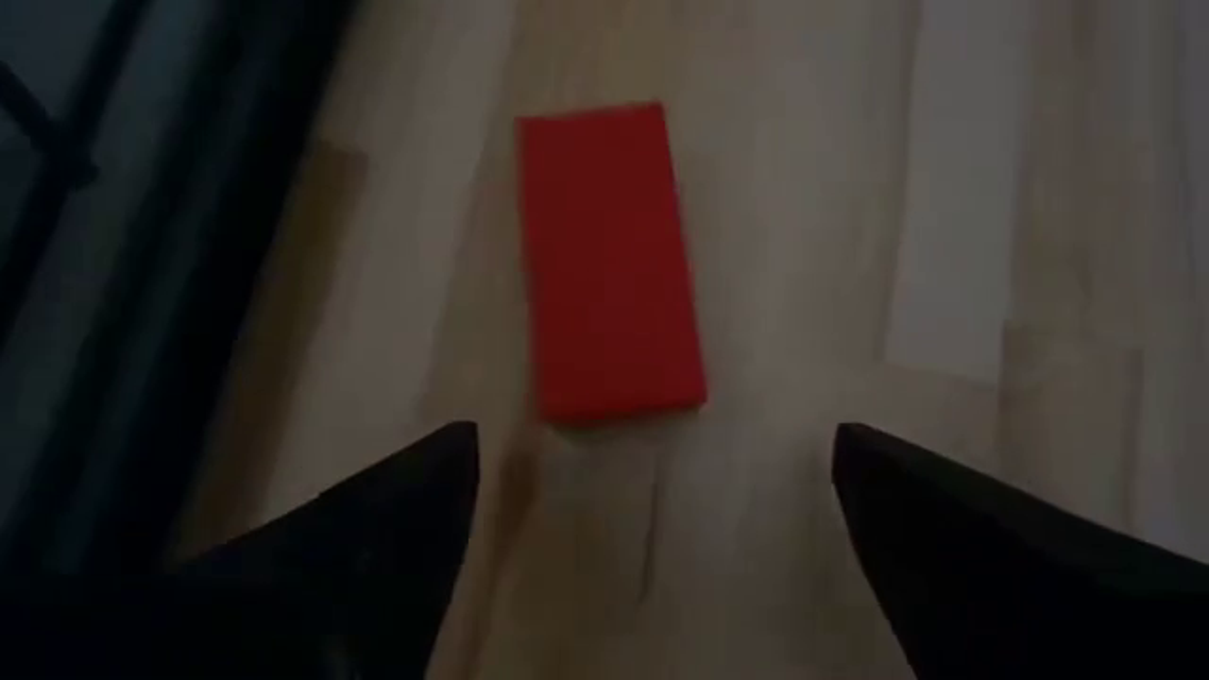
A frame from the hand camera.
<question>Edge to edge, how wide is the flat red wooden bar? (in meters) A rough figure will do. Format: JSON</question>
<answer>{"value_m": 0.03}</answer>
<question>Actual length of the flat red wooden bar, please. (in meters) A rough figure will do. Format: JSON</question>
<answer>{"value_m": 0.06}</answer>
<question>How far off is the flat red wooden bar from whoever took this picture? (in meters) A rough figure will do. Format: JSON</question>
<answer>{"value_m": 0.12}</answer>
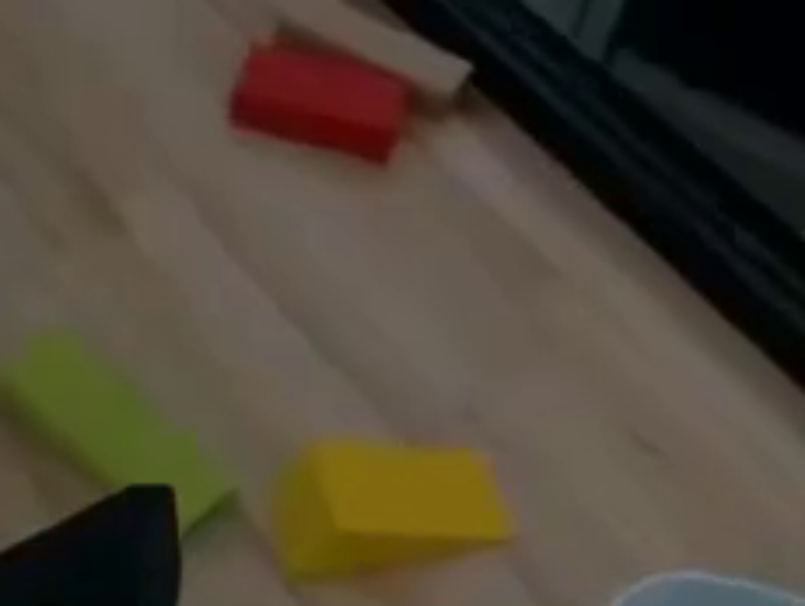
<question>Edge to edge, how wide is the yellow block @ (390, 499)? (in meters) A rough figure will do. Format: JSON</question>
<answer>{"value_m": 0.03}</answer>
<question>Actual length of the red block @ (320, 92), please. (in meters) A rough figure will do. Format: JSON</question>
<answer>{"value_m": 0.06}</answer>
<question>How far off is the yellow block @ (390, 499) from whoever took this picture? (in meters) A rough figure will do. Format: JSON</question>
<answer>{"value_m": 0.31}</answer>
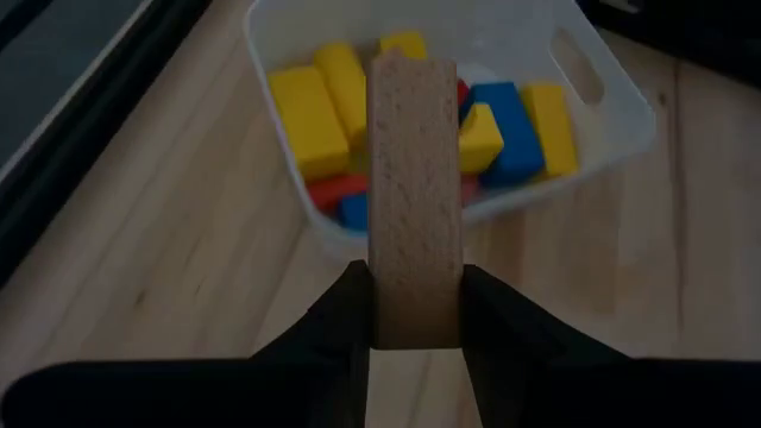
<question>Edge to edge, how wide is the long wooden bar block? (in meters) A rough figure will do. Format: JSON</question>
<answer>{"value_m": 0.02}</answer>
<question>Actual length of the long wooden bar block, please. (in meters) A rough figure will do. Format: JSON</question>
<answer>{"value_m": 0.07}</answer>
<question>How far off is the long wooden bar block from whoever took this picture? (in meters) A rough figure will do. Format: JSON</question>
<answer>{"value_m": 0.09}</answer>
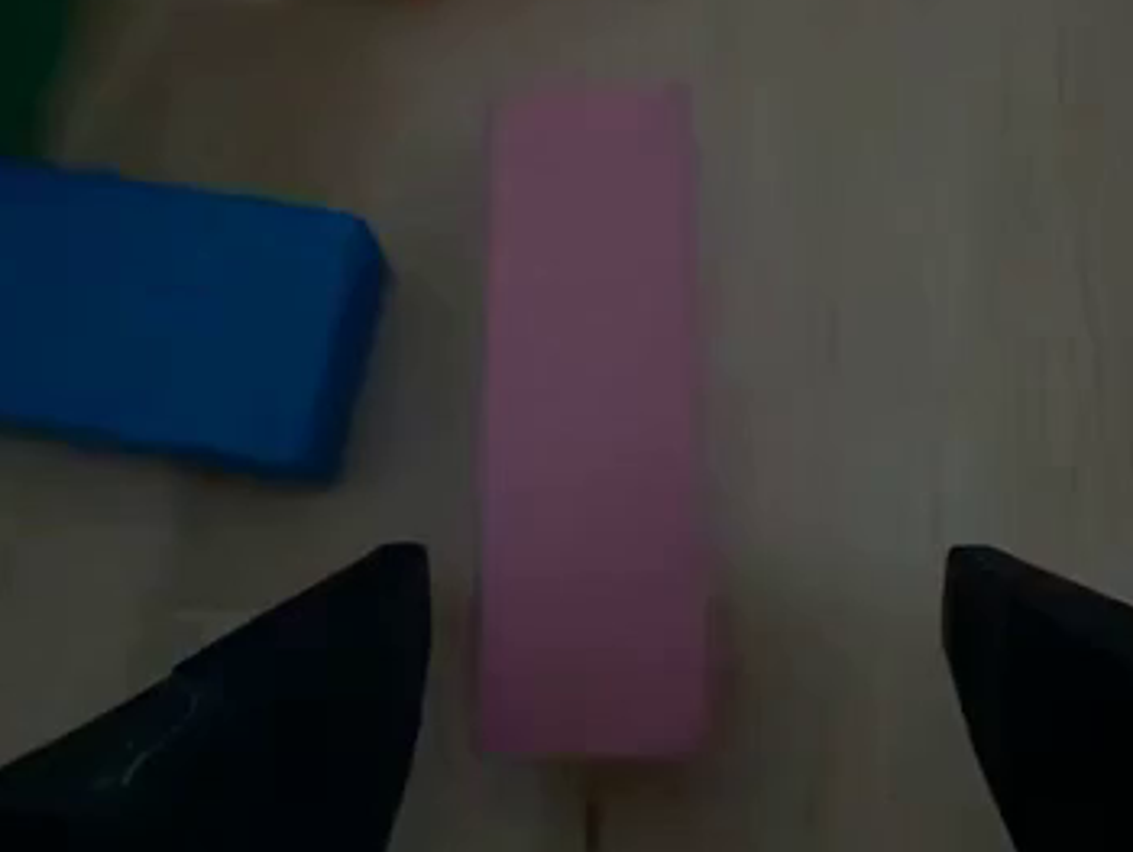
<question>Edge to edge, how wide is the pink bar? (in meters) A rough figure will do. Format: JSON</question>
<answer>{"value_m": 0.02}</answer>
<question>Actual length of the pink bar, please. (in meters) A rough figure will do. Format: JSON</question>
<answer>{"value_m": 0.07}</answer>
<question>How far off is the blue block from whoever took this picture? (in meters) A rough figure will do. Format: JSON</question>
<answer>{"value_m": 0.11}</answer>
